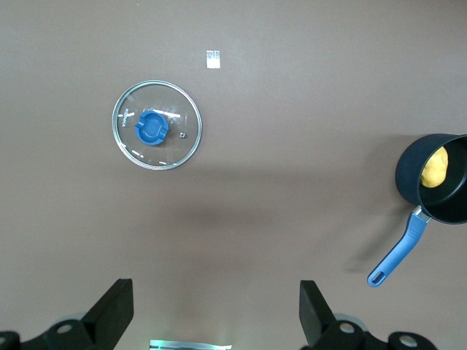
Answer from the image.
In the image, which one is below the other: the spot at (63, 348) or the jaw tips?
the spot at (63, 348)
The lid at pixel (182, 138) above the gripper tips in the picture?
yes
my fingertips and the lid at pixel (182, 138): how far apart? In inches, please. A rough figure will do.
17
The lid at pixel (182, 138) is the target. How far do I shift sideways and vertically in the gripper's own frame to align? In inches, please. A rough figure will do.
left by 4, then up by 4
